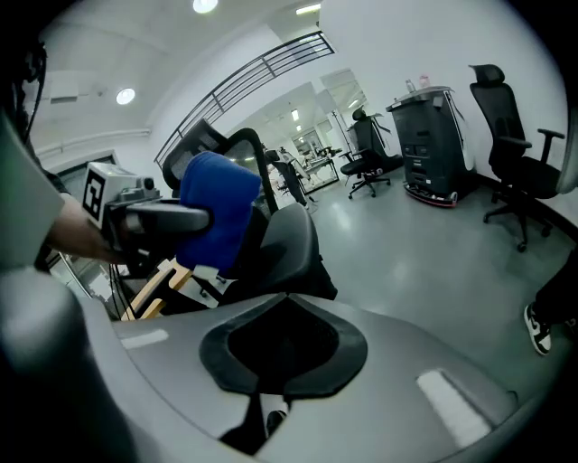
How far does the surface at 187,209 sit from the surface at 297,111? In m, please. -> Roughly 5.041 meters.
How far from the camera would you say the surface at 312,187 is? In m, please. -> Roughly 3.553 meters.
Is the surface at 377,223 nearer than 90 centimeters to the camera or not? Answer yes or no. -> No.
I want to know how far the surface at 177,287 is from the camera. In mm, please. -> Roughly 458 millimeters.
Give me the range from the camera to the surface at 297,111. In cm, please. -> Roughly 362.3 centimeters.
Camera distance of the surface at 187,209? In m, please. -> Roughly 0.122 meters.
